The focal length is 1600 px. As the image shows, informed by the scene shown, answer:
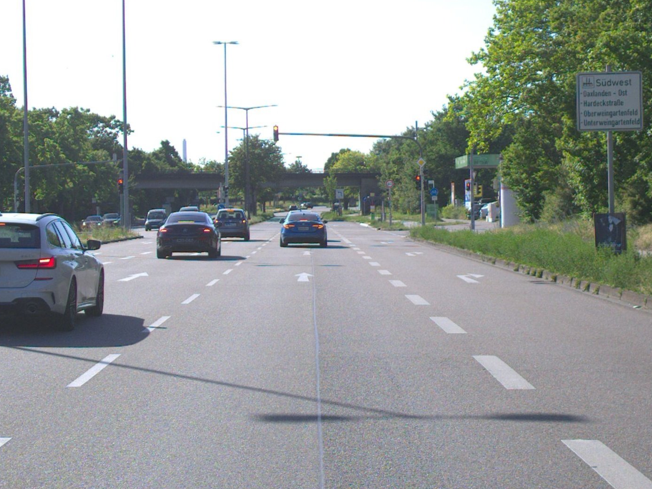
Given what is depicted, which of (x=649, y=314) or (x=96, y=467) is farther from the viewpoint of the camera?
(x=649, y=314)

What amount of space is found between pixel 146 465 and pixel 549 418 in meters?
3.46

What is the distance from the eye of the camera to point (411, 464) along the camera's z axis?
31.3 ft

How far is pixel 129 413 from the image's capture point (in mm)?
11782

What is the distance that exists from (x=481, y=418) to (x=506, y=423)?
1.05 feet

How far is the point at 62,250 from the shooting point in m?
18.8

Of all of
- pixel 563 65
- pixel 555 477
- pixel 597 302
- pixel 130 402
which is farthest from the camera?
pixel 563 65

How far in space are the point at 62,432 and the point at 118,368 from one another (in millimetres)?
4233

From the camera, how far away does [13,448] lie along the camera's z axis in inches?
393

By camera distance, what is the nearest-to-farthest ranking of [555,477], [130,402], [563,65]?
[555,477]
[130,402]
[563,65]

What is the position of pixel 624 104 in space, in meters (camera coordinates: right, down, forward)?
(6.03, -2.81, 32.41)

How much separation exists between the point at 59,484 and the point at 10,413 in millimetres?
2918

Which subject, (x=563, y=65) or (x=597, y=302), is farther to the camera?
(x=563, y=65)

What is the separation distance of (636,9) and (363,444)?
35902 mm

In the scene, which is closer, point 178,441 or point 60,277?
point 178,441

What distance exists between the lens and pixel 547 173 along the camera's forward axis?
7245 cm

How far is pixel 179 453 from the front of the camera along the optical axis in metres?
9.76

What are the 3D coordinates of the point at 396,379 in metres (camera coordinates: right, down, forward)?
(0.62, 1.19, 14.27)

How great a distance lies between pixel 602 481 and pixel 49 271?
10764 millimetres

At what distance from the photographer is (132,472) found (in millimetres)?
9175

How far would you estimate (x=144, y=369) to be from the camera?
14.9m

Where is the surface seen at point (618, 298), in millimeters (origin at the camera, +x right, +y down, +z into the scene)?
(4979, 904, 27306)

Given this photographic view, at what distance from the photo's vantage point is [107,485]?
8.69 metres
